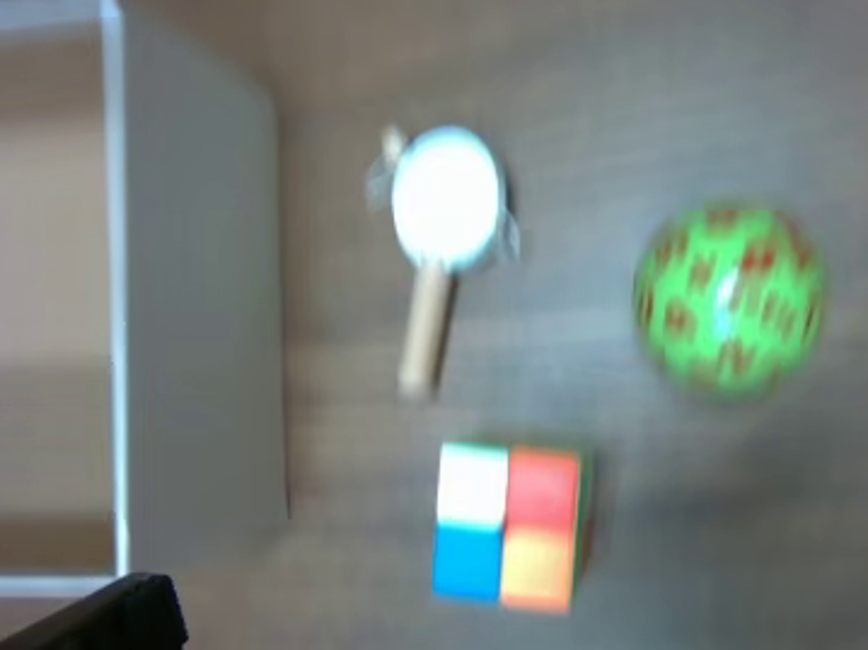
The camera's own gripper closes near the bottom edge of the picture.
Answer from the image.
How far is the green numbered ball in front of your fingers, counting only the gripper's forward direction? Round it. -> 16 cm
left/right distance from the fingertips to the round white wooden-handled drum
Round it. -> 4 cm left
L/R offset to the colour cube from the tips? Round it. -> 1 cm left
